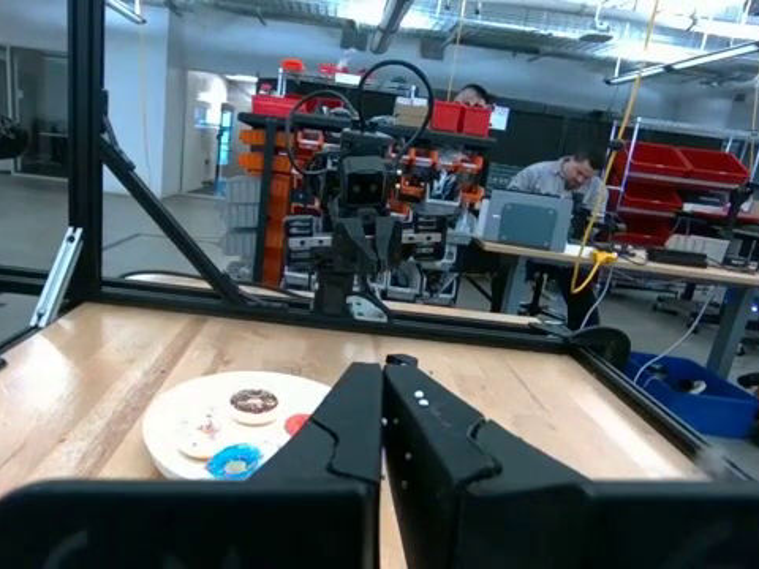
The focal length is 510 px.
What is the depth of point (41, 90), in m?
4.815
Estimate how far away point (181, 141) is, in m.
4.795
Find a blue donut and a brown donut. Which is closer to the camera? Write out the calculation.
Blue donut: at (234, 463), depth ~ 37.9 cm
Brown donut: at (255, 402), depth ~ 47.6 cm
Compare the depths: 37.9 < 47.6
Answer: blue donut
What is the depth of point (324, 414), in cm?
7.6
